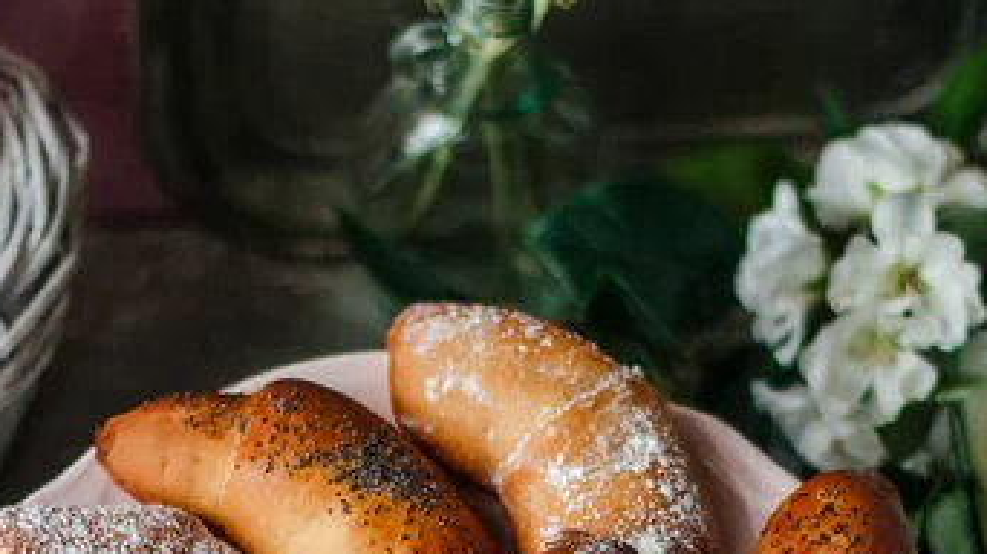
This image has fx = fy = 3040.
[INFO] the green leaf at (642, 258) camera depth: 104.0 cm
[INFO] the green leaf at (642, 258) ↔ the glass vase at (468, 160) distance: 11.7 cm
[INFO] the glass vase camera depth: 112.9 cm
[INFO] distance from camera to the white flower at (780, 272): 99.1 cm
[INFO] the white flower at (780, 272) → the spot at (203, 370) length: 24.1 cm
